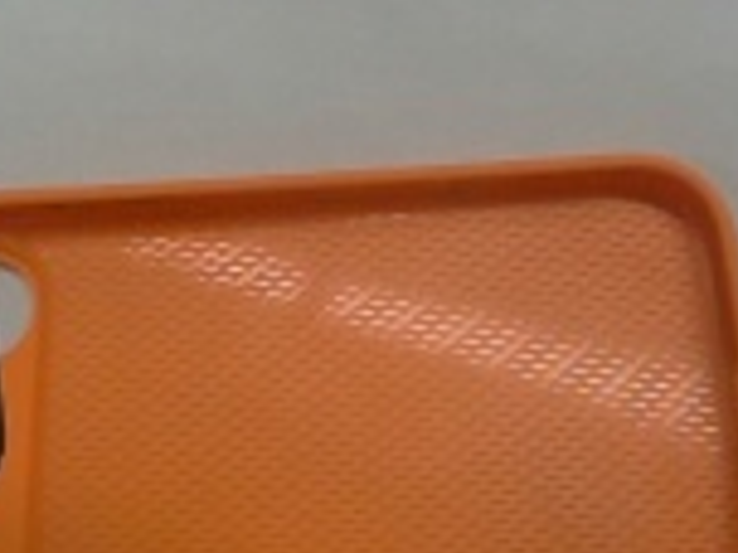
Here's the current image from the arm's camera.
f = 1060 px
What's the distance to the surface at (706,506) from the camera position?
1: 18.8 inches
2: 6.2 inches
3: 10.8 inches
2: 6.2 inches

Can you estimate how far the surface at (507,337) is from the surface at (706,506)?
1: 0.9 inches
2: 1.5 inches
2: 1.5 inches

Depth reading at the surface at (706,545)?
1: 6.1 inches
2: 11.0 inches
1: 6.1 inches

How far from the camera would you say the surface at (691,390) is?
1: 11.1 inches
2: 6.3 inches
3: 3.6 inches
2: 6.3 inches

